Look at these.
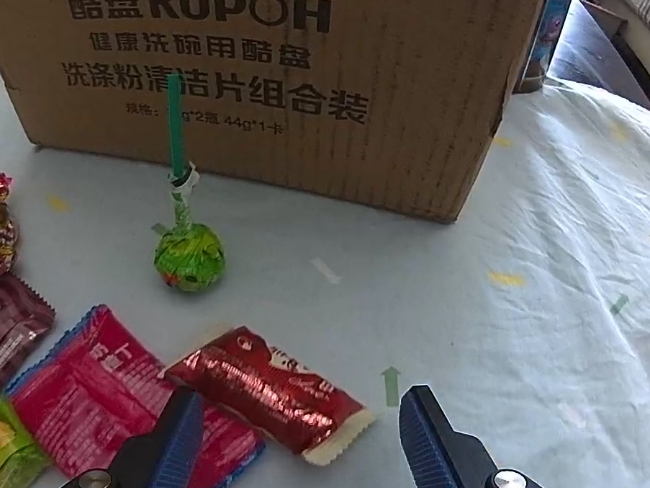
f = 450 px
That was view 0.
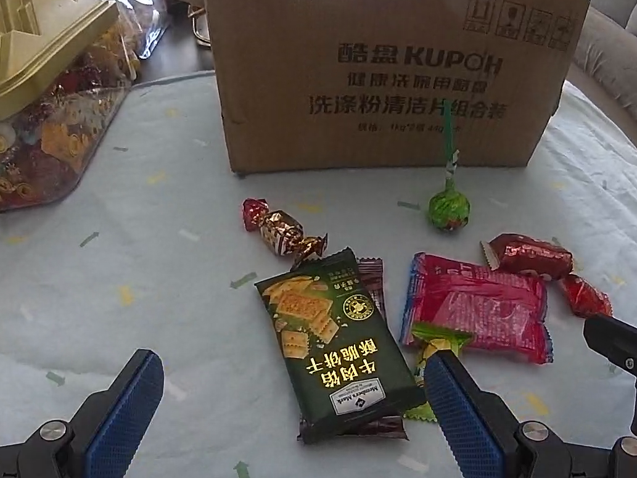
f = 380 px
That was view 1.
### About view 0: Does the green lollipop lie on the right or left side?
left

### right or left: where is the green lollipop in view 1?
right

